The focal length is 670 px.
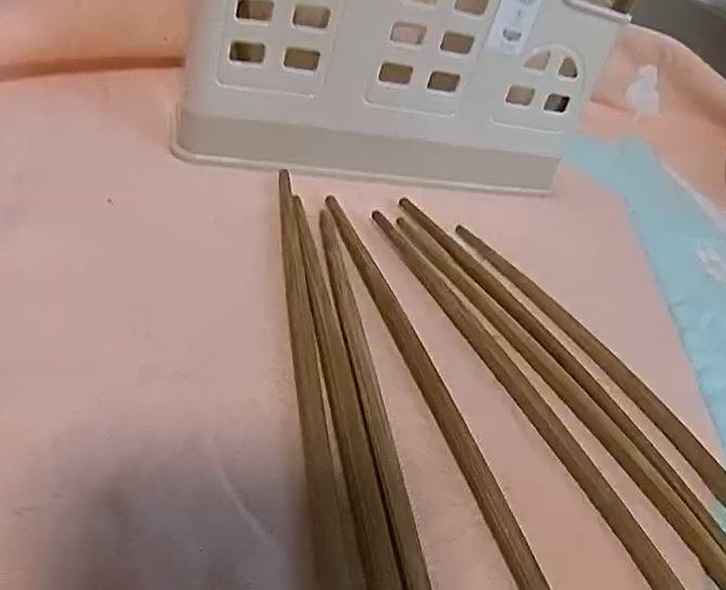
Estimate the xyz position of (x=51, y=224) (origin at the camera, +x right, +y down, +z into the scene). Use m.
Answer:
(-0.115, -0.031, 0.233)

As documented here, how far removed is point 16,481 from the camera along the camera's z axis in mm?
151

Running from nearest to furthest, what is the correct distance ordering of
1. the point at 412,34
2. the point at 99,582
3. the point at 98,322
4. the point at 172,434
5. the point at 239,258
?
the point at 99,582
the point at 172,434
the point at 98,322
the point at 239,258
the point at 412,34

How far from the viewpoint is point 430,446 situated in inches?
7.67

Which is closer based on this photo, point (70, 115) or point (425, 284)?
point (425, 284)

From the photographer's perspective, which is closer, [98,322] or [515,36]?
[98,322]

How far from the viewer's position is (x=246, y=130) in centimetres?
28.3

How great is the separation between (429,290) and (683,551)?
13.0cm

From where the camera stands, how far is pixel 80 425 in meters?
0.17

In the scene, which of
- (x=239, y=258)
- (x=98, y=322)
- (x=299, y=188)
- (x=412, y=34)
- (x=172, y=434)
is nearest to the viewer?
(x=172, y=434)

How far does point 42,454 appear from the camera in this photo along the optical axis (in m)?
0.16

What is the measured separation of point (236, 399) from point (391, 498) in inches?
2.11

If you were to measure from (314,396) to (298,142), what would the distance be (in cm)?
13.6

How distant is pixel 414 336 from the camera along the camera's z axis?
225mm

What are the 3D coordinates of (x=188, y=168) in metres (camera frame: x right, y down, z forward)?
(-0.073, -0.057, 0.280)

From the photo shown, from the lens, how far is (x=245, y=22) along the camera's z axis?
252 millimetres

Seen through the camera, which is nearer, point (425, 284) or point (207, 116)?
point (425, 284)

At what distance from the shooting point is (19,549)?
138 millimetres

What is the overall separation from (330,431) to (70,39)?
274mm

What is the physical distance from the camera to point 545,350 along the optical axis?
0.24m

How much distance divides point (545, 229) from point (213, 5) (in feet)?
0.59

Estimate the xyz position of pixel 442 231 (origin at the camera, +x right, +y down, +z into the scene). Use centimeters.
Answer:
(3.3, -2.7, 27.9)

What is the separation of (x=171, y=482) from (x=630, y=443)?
15.0 centimetres
